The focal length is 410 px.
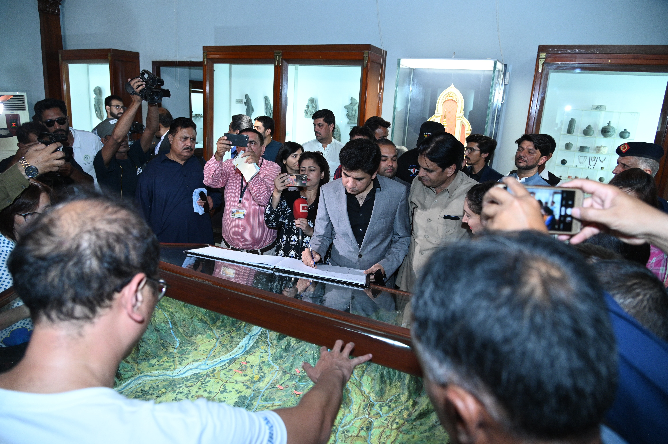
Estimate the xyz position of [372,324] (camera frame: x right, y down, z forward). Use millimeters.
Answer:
(140, 376, 1483)

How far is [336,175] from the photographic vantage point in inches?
157

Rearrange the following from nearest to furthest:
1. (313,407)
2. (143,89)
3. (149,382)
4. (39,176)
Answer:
1. (313,407)
2. (149,382)
3. (39,176)
4. (143,89)

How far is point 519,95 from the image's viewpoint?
16.5ft

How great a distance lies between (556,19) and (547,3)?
21 centimetres

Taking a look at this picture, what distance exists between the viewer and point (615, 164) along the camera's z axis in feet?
15.0

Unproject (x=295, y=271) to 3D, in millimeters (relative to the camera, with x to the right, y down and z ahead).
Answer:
(-200, 254, 2088)

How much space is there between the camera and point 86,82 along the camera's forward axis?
7.94 metres

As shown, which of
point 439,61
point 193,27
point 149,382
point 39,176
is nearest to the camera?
point 149,382

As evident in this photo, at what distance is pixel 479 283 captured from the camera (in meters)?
0.58

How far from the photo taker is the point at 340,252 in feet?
9.29

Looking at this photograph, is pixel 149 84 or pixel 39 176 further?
pixel 149 84

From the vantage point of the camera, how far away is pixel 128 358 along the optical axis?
1947mm

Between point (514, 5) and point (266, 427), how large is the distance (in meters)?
5.47

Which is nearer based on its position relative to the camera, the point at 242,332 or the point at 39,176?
the point at 242,332

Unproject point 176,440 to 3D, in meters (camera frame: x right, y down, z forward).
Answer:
(-0.32, 0.44, 0.81)

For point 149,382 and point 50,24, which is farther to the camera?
point 50,24

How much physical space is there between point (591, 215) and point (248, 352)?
1.41 m

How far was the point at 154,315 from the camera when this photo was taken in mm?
2061

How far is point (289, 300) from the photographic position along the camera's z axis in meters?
1.67

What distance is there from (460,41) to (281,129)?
2686mm

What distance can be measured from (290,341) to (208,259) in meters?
0.80

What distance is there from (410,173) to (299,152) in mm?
1203
